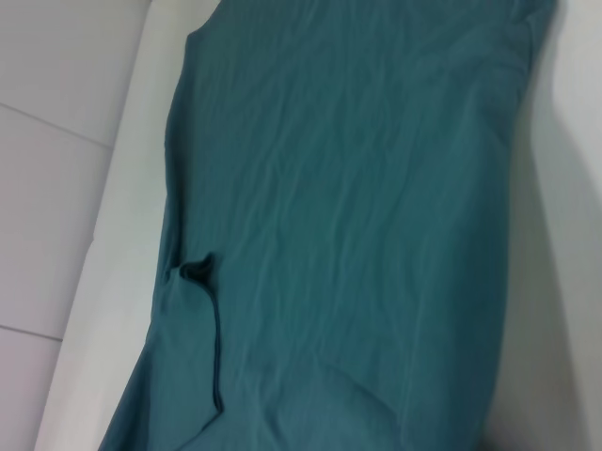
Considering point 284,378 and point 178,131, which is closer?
point 284,378

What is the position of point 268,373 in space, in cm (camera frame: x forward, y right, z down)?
(38.1, -2.5, 9.7)

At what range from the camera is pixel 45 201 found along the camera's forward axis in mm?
1024

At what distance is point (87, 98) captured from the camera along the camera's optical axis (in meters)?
1.13

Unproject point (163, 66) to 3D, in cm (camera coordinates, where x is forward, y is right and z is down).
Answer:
(98.1, -24.5, -27.7)

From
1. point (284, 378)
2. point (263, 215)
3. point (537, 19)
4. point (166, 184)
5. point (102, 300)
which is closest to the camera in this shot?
point (537, 19)

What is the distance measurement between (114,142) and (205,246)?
69.1 cm

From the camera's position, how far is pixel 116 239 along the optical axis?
0.88 meters

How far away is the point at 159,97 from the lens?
36.86 inches

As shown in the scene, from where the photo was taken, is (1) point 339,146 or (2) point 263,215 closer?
(1) point 339,146

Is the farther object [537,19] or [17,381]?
[17,381]

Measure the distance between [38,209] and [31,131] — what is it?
0.485 ft

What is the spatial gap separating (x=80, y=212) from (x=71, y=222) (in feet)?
0.08

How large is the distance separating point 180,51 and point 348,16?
528mm

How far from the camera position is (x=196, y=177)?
639 millimetres

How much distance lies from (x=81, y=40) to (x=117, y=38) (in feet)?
0.27

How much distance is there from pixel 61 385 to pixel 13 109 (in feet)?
1.66

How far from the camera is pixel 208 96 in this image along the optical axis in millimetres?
704

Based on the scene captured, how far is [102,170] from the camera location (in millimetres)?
1111

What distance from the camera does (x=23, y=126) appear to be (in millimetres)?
1035

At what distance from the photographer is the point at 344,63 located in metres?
0.44

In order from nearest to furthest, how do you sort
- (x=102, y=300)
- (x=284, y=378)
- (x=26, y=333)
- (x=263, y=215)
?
(x=284, y=378) → (x=263, y=215) → (x=102, y=300) → (x=26, y=333)

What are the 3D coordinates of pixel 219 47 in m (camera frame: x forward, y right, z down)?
(0.732, -0.111, -0.231)
